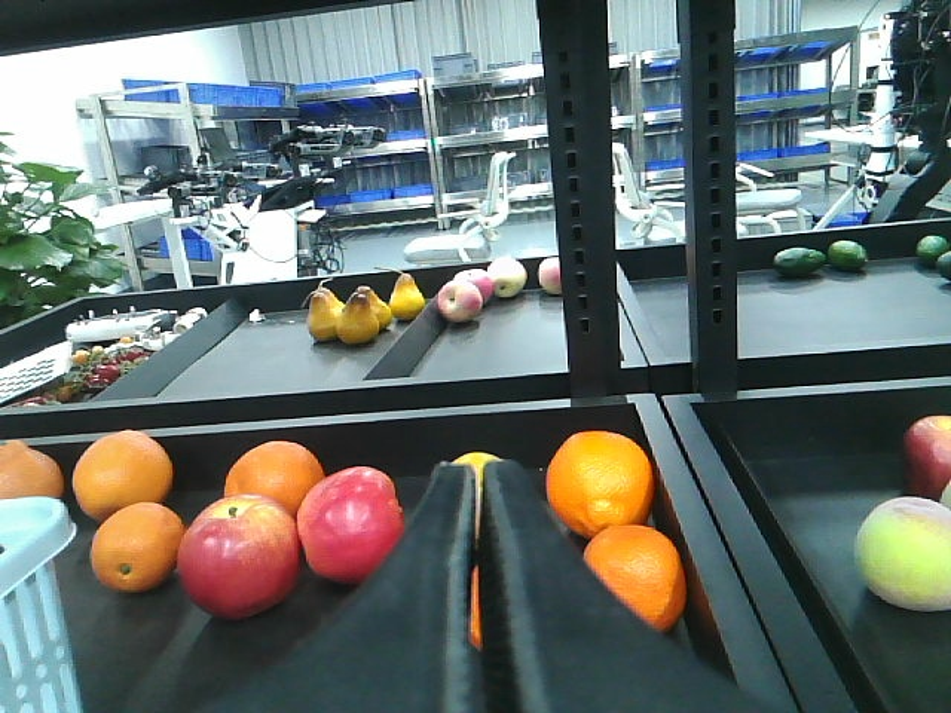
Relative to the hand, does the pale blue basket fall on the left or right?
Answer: left
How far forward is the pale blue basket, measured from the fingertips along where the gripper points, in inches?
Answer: 8.4
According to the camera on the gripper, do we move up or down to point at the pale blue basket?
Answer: down
